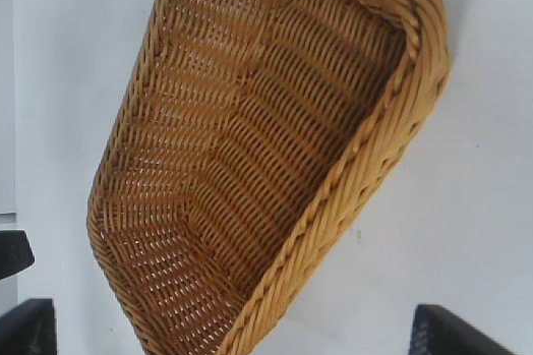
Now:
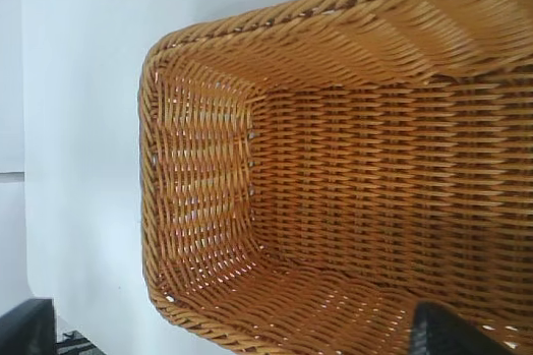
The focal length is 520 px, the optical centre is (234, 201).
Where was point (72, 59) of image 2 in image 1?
[65, 102]
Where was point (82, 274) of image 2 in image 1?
[75, 315]
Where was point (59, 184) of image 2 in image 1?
[51, 225]
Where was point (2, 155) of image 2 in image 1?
out of view
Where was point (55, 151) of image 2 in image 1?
[48, 192]
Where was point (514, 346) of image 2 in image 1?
out of view
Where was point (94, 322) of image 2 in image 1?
out of view
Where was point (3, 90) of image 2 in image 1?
out of view
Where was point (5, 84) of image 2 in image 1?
out of view
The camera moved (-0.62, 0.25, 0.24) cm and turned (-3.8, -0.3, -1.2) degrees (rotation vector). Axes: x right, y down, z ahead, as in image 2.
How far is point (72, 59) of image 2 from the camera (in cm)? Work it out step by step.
In image 1: (65, 102)
Lens distortion: small
With the camera's turn undone = (65, 102) rotated by (3.8, 0.3, 1.2) degrees = (68, 62)
Parallax in x = 68 − 72 = -4 px, too small to triangulate
Depth ≈ 57.8 cm
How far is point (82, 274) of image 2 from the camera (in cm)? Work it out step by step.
In image 1: (75, 315)
Lens distortion: small
With the camera's turn undone = (75, 315) rotated by (3.8, 0.3, 1.2) degrees = (78, 276)
Parallax in x = 78 − 82 = -4 px, too small to triangulate
Depth ≈ 59.3 cm
